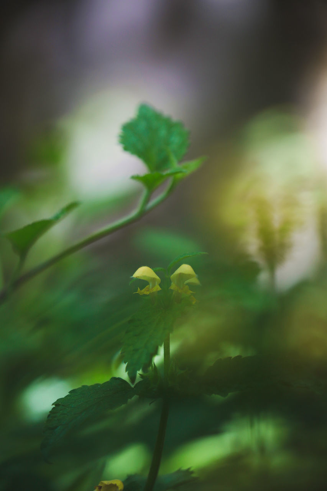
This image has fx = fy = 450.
**Looking at the yellow flower located at (183, 282), how wide is it?**
0.6 inches

**Tell me how far into the scene the yellow flower located at (183, 282) sits, measured from the camera.
(A) 10.0 inches (B) 6.0 inches**
A

**The blurred leaf located at (83, 407) — depth?
(A) 15.3 inches (B) 8.9 inches (C) 3.0 inches (D) 5.2 inches**
B

